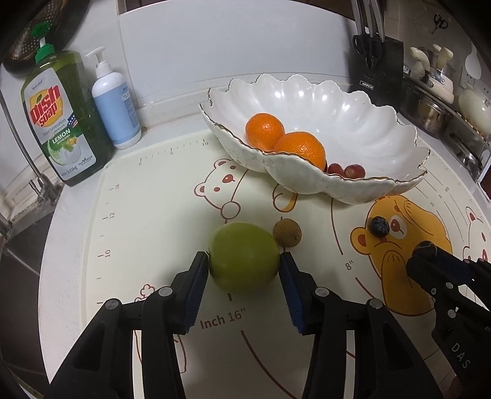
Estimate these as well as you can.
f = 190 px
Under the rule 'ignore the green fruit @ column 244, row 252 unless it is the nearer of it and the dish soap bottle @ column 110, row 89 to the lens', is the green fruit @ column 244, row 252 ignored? No
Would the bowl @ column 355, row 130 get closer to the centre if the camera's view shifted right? Yes
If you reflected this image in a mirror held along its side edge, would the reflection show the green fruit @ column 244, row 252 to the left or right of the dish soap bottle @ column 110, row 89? Left
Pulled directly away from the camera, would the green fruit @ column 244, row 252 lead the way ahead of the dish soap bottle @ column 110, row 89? No
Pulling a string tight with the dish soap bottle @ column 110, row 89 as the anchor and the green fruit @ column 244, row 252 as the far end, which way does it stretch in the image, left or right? Right
